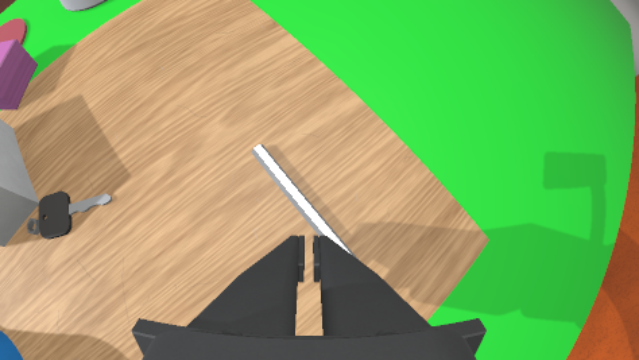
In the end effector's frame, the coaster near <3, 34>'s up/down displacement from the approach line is 152 mm up.
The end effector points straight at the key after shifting 147 mm left and 2 mm up.
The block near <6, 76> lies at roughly 132 mm from the camera.
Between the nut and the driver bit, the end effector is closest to the driver bit.
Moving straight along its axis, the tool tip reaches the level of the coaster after 91 mm.
